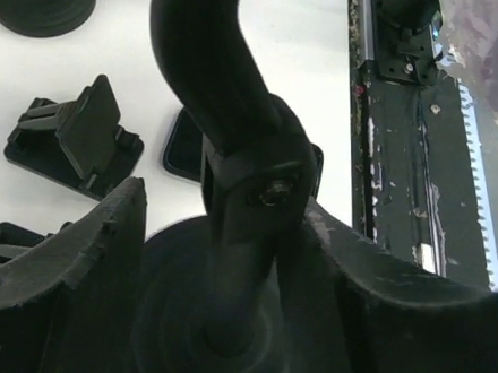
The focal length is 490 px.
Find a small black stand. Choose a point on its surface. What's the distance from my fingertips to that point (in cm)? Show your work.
Where the fingertips would meet: at (207, 186), depth ~ 14.9 cm
Small black stand: at (70, 142), depth ~ 36.8 cm
Ahead = object depth - fingertip depth = 36.8 - 14.9 = 21.9 cm
Right of the fingertips ~ -10.6 cm
Down from the fingertips ~ -0.5 cm
Distance = sqrt(ahead**2 + right**2 + down**2) = sqrt(21.9**2 + (-10.6)**2 + (-0.5)**2) = 24.3 cm
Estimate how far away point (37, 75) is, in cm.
49.3
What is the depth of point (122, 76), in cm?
50.7
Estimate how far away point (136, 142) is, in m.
0.465
